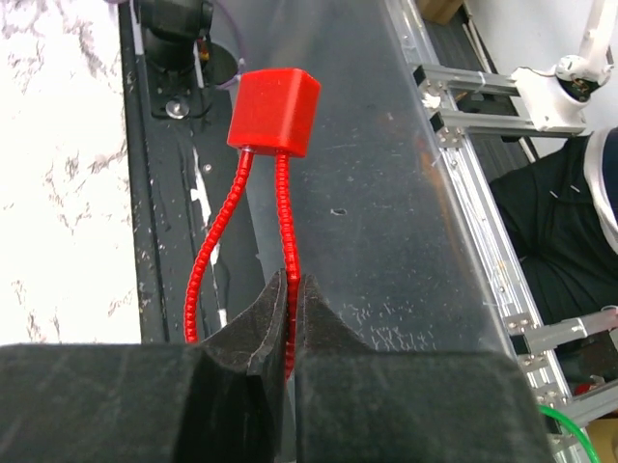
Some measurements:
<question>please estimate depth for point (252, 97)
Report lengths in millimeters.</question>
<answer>By my estimate, point (252, 97) is 146 millimetres from the camera.</answer>
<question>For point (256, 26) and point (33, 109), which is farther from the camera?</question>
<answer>Of point (256, 26) and point (33, 109), the one with the larger depth is point (256, 26).</answer>
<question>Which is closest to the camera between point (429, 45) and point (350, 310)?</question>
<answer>Of point (350, 310) and point (429, 45), the one nearer the lens is point (350, 310).</answer>
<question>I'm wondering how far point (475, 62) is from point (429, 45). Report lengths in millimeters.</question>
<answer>The actual distance between point (429, 45) and point (475, 62) is close to 1854 millimetres.</answer>
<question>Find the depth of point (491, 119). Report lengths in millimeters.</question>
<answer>From the lens, point (491, 119) is about 758 millimetres away.</answer>
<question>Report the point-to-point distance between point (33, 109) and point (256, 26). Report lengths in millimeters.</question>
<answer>A straight line from point (33, 109) to point (256, 26) would be 369 millimetres long.</answer>
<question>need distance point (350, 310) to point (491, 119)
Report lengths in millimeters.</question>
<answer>The 3D distance between point (350, 310) and point (491, 119) comes to 519 millimetres.</answer>
